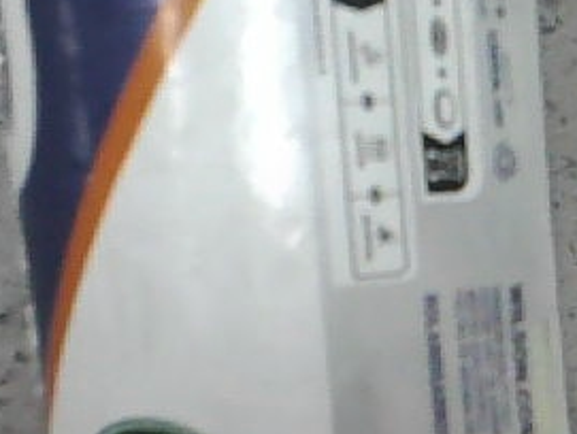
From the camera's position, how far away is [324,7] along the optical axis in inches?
3.45

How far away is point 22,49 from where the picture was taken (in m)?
0.097

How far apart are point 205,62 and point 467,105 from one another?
0.024 metres

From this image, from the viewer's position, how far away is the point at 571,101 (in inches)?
8.05

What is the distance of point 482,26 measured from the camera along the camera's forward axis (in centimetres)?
9.5

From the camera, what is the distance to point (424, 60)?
0.091m

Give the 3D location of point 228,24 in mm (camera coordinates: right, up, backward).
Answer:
(-5, 16, -87)

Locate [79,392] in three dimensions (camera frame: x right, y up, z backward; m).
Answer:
(-0.019, -0.016, -0.096)

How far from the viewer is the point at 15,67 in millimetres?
99

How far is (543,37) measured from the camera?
204 millimetres

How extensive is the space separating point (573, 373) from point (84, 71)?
0.455 ft

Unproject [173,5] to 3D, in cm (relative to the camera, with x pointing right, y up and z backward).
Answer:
(-0.9, 1.7, -8.7)

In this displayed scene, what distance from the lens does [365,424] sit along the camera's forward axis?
0.089 m

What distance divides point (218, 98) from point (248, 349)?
0.069 feet

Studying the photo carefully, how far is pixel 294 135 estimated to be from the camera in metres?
0.087

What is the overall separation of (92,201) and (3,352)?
0.088m

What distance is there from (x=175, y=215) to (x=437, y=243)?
2.3cm
